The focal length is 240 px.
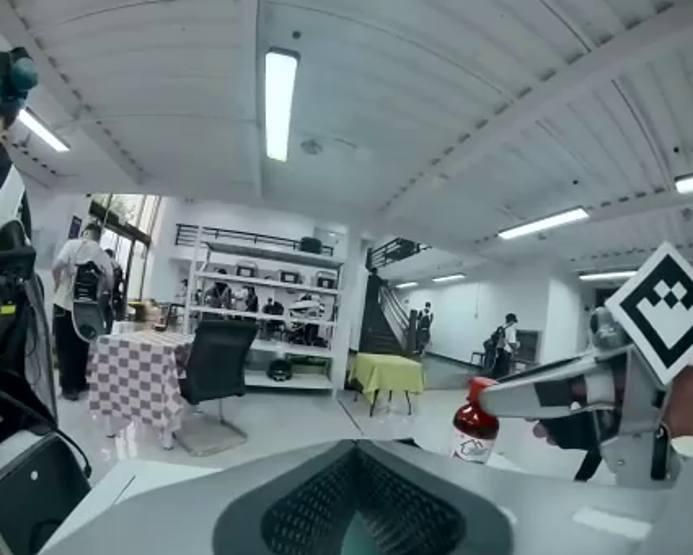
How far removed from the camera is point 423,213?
385.5 cm

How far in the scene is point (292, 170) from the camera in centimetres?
319.2

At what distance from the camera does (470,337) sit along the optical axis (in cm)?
533.5

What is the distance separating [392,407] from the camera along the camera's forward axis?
2.869 metres

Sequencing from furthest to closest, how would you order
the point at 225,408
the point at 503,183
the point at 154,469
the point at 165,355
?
the point at 503,183 > the point at 225,408 > the point at 165,355 > the point at 154,469

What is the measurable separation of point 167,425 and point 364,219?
12.089 feet

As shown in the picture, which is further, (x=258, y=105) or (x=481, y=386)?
(x=258, y=105)

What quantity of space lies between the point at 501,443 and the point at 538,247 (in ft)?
12.177

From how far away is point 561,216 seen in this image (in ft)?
7.219

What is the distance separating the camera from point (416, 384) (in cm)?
261.1

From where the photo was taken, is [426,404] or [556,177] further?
[426,404]

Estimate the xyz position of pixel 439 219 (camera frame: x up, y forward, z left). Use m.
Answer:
(0.992, 3.957, -1.517)

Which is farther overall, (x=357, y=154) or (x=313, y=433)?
(x=357, y=154)

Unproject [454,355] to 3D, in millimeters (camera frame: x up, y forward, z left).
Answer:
(-1889, 5631, -2719)

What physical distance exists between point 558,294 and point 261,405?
18.483 ft

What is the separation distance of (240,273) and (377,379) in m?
2.182

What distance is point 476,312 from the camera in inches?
210.70

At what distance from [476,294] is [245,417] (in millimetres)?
5436

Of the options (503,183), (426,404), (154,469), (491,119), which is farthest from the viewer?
(426,404)

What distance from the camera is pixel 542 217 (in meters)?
2.456

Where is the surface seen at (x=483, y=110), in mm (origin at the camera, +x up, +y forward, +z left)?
(1451, 1769, -1106)

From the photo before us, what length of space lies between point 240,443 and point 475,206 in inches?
157.23

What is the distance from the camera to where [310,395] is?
9.837 ft
